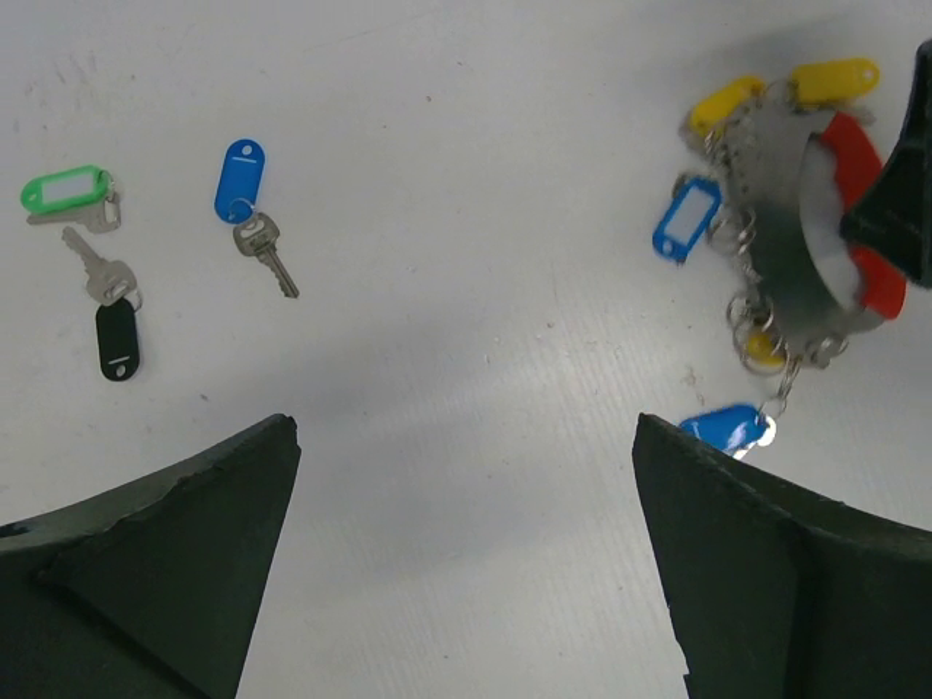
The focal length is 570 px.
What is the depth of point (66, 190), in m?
0.316
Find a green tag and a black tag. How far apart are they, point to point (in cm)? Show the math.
Green tag: at (66, 190), depth ≈ 31.6 cm
Black tag: at (117, 338), depth ≈ 30.8 cm
Gap across the image ≈ 9.0 cm
Depth gap = 31.6 - 30.8 = 0.8 cm
Straight-line distance = √(gap across the image² + depth gap²) = √(9.0² + 0.8²) = 9.0 cm
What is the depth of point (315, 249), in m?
0.318
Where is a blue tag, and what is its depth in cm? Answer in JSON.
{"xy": [241, 182], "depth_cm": 31.8}
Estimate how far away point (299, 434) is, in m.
0.312
